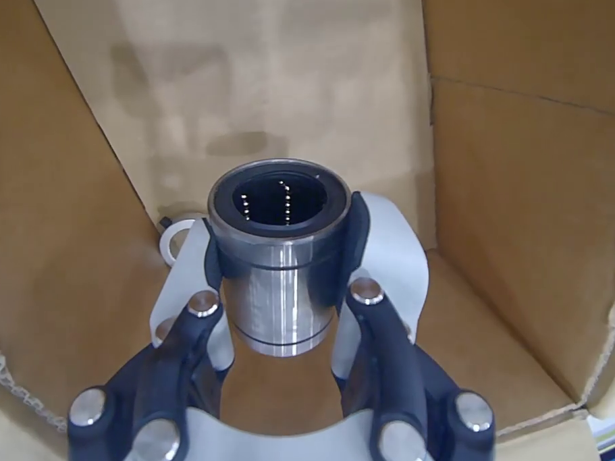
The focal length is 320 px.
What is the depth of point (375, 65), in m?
0.204
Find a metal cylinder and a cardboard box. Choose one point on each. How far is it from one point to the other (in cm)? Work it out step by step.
Metal cylinder: at (275, 214), depth ≈ 13.5 cm
Cardboard box: at (71, 71), depth ≈ 18.6 cm
Offset across the image ≈ 14.9 cm
Depth offset = 18.6 − 13.5 = 5.1 cm
Total distance = √(offset across the image² + depth offset²) = √(14.9² + 5.1²) = 15.7 cm
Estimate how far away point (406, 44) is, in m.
0.200
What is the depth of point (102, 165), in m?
0.196
